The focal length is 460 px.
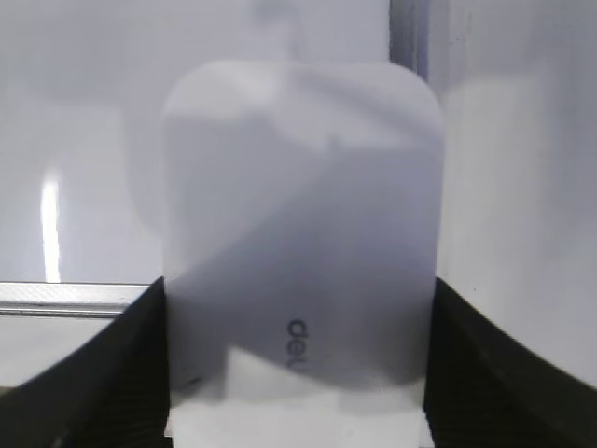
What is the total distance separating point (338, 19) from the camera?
227 millimetres

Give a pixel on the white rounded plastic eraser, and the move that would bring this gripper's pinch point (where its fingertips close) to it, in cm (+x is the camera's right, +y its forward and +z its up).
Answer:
(300,243), offset (0.1, -2.0, 1.7)

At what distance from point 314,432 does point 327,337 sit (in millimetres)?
25

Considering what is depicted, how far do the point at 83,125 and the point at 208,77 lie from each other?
0.174 m

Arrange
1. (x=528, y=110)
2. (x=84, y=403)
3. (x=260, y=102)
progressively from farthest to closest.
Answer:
1. (x=528, y=110)
2. (x=260, y=102)
3. (x=84, y=403)

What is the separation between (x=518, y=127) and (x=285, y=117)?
17.3cm

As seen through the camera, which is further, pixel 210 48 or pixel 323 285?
pixel 210 48

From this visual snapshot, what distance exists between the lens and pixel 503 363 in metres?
0.078

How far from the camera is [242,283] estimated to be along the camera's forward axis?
4.04 inches

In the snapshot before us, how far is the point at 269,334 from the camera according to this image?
0.105m

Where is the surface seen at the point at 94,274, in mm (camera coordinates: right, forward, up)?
(-111, 249, -37)

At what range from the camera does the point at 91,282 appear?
0.249 metres

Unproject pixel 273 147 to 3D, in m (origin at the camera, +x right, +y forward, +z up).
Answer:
(-0.006, 0.098, 0.013)

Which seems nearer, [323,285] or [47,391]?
[47,391]

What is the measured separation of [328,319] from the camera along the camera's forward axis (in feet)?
0.344

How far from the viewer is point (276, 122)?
0.097 metres

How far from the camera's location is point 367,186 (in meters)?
0.100

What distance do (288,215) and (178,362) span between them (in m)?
0.043
